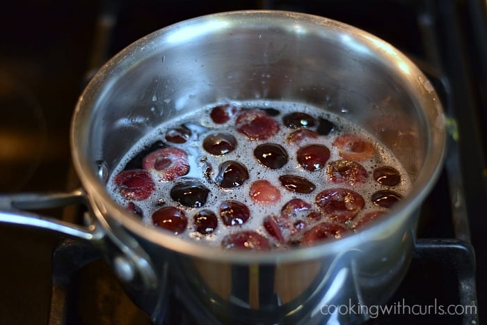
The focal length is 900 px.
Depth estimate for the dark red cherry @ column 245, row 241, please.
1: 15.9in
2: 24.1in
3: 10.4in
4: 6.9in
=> 1
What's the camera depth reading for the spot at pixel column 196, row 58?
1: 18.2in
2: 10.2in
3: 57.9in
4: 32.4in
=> 1
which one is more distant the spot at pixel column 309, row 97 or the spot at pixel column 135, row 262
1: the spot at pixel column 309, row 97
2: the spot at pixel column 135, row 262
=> 1
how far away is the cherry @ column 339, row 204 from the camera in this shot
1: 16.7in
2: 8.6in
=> 1
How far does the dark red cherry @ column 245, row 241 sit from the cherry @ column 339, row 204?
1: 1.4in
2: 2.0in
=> 2
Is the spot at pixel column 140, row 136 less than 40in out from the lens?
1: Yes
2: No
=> 1
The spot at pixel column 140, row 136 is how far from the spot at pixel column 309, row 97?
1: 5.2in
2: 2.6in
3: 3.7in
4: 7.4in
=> 3
